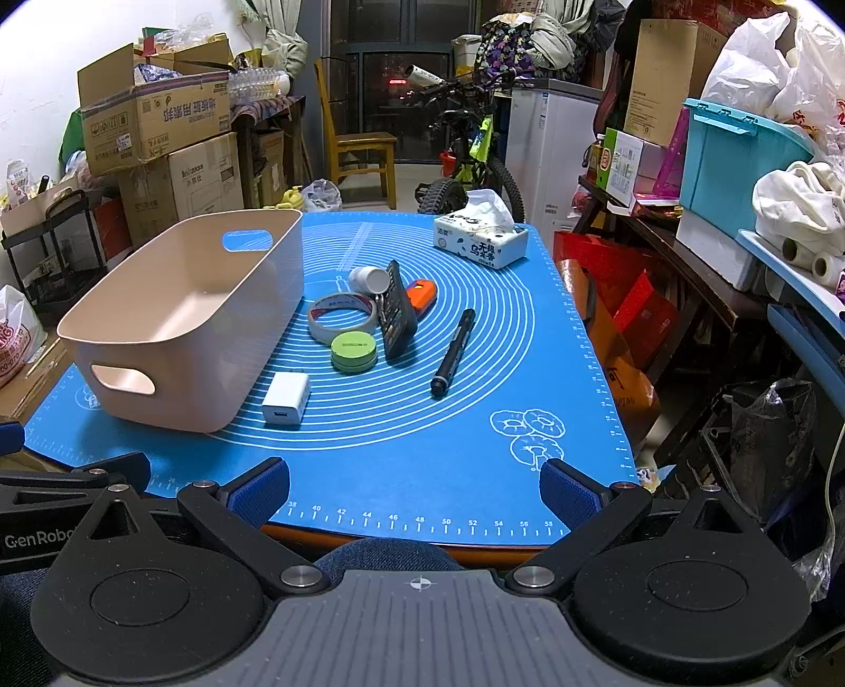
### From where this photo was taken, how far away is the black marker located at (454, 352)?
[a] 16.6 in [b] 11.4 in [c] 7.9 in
a

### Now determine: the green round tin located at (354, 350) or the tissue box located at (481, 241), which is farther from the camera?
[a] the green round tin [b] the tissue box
b

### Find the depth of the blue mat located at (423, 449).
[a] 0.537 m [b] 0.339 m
b

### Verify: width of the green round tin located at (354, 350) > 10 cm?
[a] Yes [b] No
b

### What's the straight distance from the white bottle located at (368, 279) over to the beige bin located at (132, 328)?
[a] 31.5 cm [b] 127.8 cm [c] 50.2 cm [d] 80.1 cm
a

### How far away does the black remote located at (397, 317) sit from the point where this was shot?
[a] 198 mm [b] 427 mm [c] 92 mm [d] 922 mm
b

